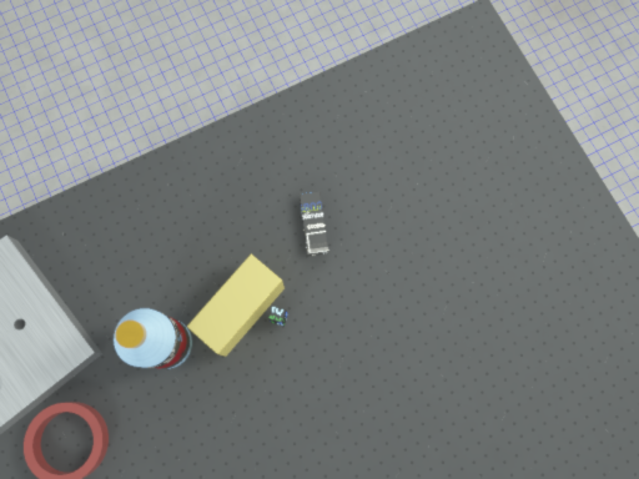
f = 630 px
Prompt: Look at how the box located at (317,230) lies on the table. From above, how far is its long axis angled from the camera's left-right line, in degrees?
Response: 82°

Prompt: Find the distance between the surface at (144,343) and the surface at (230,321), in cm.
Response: 12.0cm

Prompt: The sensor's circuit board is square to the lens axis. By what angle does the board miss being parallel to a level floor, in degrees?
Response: 13°

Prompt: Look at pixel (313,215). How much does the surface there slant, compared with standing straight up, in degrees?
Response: 90°

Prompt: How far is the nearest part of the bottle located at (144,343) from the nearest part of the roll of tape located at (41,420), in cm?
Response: 9.0cm

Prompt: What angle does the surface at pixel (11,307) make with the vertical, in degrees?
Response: 90°

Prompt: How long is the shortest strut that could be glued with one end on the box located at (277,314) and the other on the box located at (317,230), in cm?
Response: 8.4cm

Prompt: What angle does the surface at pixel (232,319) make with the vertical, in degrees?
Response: 90°

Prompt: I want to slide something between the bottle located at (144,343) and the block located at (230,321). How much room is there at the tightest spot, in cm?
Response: 1.0cm

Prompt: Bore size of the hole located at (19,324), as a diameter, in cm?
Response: 1.5cm

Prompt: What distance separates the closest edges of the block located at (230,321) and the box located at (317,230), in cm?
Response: 5.4cm

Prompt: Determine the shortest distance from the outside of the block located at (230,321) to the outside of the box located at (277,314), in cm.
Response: 1.0cm

